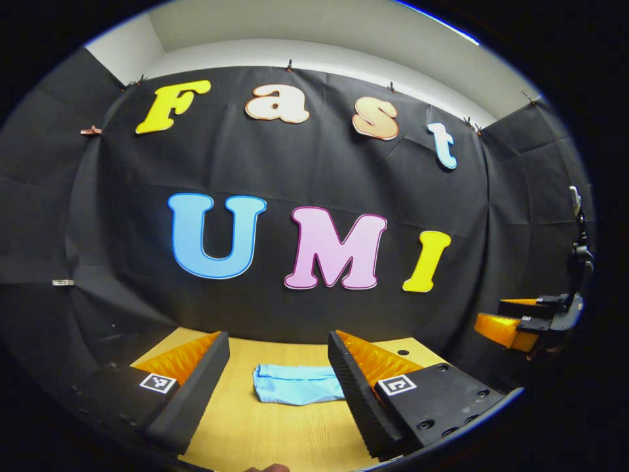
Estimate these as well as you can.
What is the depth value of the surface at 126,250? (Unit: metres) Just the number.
0.501
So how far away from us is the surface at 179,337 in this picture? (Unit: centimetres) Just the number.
58.3
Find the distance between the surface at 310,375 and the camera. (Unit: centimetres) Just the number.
52.3
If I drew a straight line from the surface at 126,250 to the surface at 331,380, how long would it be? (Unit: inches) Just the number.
33.7
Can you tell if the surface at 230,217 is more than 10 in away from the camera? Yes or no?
yes
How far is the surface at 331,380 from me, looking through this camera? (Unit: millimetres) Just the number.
498
